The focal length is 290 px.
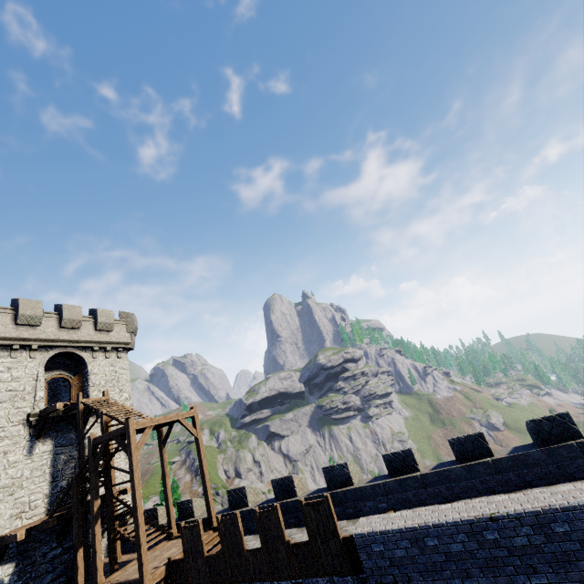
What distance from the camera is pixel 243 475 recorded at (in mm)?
74062

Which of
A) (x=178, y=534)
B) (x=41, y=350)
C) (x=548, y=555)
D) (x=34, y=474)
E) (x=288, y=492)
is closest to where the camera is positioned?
(x=548, y=555)

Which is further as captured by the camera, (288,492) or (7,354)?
(7,354)

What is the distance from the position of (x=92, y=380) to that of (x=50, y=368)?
295 cm

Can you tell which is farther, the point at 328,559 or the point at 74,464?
the point at 74,464

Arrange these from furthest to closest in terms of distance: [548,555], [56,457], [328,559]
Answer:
[56,457], [328,559], [548,555]

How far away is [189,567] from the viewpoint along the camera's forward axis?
11820 millimetres

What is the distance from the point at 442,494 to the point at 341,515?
14.4 ft

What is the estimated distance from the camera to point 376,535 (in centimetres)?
862

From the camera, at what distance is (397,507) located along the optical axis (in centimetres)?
1193

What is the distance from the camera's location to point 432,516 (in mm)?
8336

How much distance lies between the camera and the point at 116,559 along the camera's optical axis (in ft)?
49.6

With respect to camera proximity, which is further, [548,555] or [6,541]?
[6,541]

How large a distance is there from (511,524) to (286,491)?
9993mm

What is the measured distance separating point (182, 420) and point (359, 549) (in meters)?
10.7

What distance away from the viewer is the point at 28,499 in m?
16.8

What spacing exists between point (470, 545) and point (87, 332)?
86.0 ft

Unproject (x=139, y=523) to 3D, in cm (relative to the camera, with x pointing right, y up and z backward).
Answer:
(-626, -947, -1195)

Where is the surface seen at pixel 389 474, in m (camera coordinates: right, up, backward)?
(4.18, -7.83, -12.56)

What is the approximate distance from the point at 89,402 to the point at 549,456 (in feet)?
77.3

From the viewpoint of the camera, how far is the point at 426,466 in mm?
12398

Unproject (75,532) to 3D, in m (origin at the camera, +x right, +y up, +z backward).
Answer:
(-10.62, -11.78, -14.30)

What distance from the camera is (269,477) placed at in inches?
3022
